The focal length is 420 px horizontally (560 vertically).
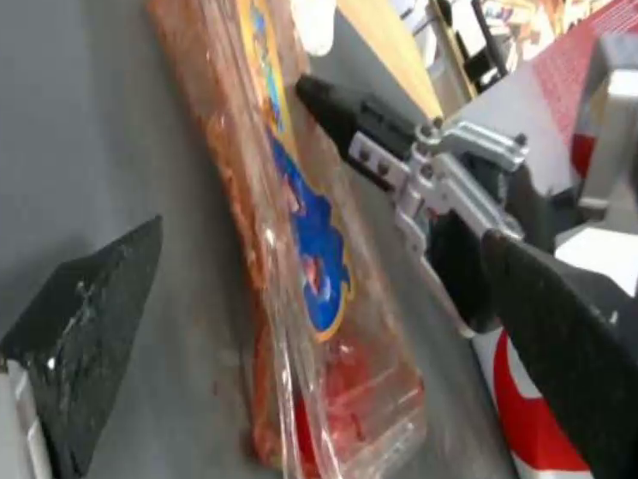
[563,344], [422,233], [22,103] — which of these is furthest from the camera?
[422,233]

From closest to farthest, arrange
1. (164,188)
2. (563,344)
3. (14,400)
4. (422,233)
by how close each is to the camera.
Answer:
1. (14,400)
2. (563,344)
3. (164,188)
4. (422,233)

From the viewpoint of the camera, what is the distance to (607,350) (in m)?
0.082

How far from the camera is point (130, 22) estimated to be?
0.177m

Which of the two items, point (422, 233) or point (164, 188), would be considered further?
point (422, 233)

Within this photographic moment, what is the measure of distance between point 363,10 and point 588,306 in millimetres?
577

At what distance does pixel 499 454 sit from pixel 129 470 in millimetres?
351

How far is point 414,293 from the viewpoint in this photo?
346mm

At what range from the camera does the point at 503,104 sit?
401 mm

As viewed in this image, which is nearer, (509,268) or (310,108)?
(509,268)

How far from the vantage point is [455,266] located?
0.190m

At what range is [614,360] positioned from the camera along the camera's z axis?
8.0 cm

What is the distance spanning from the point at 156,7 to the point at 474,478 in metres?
0.310

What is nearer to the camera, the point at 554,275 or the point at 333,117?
the point at 554,275

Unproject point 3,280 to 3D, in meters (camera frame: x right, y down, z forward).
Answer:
(-0.082, 0.008, 0.101)

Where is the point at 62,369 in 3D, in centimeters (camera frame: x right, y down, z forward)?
(-4.9, 1.9, 7.5)

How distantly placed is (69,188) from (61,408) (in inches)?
2.75

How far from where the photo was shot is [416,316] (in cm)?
33.1

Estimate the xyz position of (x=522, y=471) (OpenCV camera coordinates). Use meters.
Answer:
(0.172, 0.147, 0.362)

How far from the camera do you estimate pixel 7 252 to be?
105mm

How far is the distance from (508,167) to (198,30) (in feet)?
0.492

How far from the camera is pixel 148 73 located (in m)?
0.175

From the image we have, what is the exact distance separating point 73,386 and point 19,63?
0.093 metres
